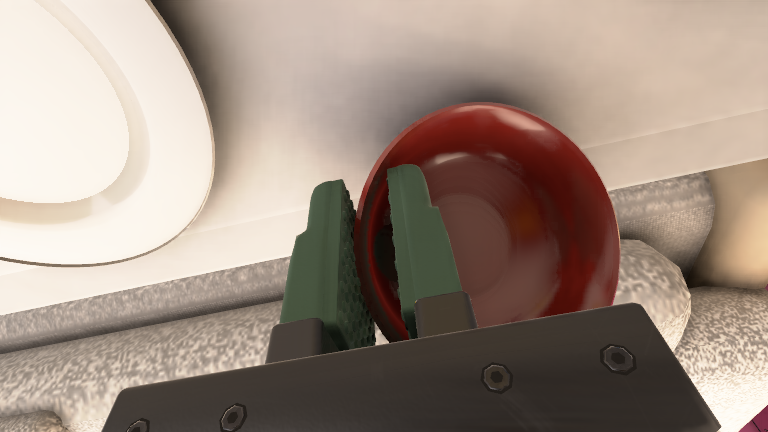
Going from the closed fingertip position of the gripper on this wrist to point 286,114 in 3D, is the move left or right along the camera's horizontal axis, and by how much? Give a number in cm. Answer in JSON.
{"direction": "left", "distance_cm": 3.4}

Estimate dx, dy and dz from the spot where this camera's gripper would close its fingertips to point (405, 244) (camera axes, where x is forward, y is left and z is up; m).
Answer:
(-0.039, -0.007, -0.007)

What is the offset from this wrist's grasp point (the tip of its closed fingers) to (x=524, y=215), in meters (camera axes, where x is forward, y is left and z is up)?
(0.020, -0.057, 0.000)

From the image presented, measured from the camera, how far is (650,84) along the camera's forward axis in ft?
0.47

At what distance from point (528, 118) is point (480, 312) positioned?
0.07 meters

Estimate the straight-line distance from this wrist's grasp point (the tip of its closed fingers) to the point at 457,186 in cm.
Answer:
3.7

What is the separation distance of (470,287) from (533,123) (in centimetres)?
6.3

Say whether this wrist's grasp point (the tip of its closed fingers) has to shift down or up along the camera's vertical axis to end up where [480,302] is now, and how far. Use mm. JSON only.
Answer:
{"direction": "down", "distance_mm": 33}

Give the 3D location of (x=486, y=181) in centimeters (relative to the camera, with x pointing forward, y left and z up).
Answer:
(15.0, -4.0, 1.4)

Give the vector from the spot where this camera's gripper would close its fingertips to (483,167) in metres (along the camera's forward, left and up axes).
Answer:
(0.017, -0.040, 0.019)

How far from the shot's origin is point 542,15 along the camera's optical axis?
12.4 cm

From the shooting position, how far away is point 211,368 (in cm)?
49.4

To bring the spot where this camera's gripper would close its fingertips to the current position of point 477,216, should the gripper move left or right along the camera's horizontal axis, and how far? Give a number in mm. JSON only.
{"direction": "right", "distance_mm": 39}

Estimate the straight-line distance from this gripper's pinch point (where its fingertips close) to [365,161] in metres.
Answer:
0.03

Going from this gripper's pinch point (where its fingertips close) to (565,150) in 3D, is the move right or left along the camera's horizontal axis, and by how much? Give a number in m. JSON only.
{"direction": "right", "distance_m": 0.065}

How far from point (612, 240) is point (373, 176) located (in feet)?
0.28

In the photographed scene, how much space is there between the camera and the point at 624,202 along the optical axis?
1.705 feet

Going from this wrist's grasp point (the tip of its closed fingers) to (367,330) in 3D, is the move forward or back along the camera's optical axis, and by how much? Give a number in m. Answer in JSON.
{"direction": "back", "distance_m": 0.021}

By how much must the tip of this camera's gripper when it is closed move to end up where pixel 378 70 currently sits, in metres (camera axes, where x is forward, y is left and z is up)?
(0.001, 0.000, 0.050)

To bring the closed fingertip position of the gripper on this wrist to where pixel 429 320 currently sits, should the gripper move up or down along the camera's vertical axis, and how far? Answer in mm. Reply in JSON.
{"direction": "down", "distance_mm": 20}
